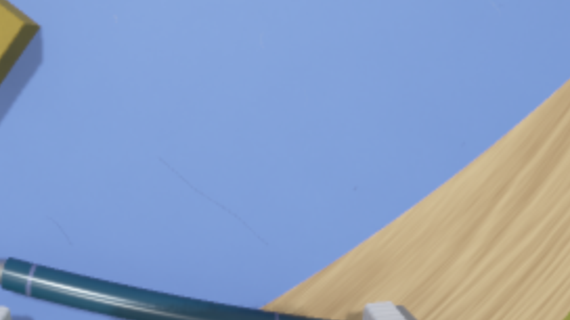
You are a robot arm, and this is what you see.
In this image, the depth of the pen at (x=187, y=310) is roughly 11.3 centimeters.
Between the pen at (x=187, y=310) and the spot at pixel (x=510, y=88), the distance is 9.8 centimeters.
The distance from the camera to the spot at pixel (x=510, y=88) is 12.5 centimeters.
Relative to the camera, the spot at pixel (x=99, y=170) sits at a depth of 11.0 centimeters.
